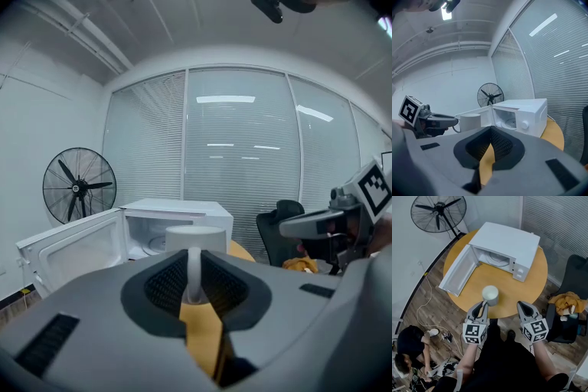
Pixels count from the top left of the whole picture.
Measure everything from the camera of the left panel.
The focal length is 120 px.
Prompt: Compute the depth of pixel x=130, y=154 in camera coordinates.
Response: 1094 millimetres

Prompt: depth of pixel x=161, y=173
Response: 1058 millimetres

Prompt: I'd like to know which is nearer the camera: pixel x=280, y=132 or pixel x=103, y=200.
Response: Pixel x=280, y=132

Prompt: Is pixel x=236, y=182 nearer than 450 millimetres to the camera or not? (yes/no)
Response: No

Prompt: what depth is pixel x=193, y=154 at
Response: 1003 millimetres

Prompt: How far does pixel x=207, y=183 lie from the point of view of this shot?
Response: 1014 millimetres

